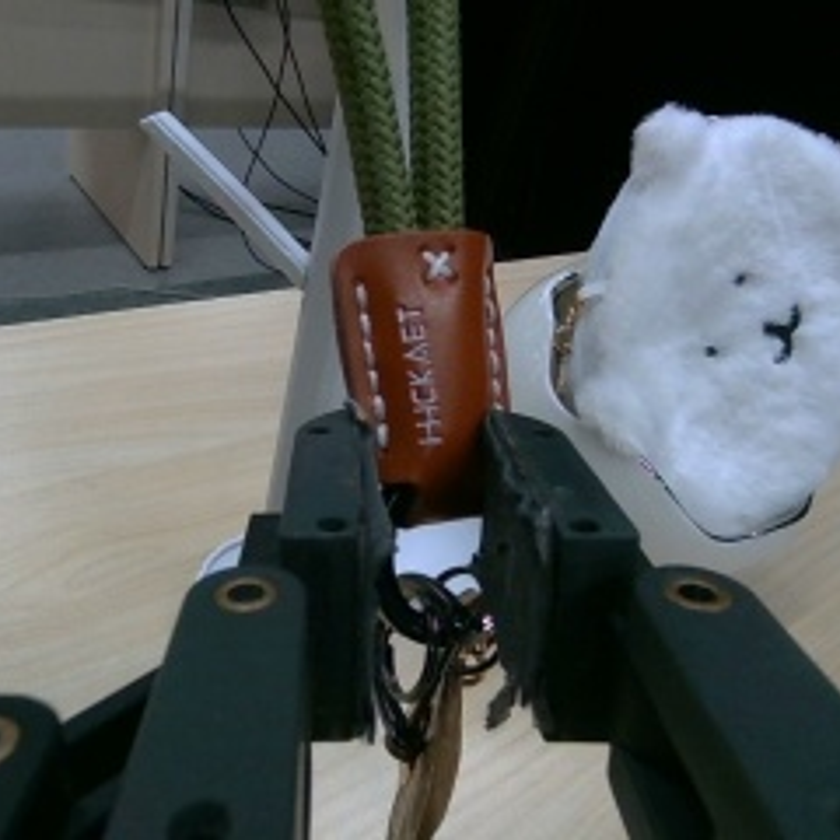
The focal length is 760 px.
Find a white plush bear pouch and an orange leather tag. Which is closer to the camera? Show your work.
White plush bear pouch: at (743, 278), depth ~ 26.1 cm
Orange leather tag: at (411, 278), depth ~ 9.2 cm
Comparison: 9.2 < 26.1
Closer: orange leather tag
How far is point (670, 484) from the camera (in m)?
0.249
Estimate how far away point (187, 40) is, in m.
1.496
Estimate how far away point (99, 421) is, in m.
0.336
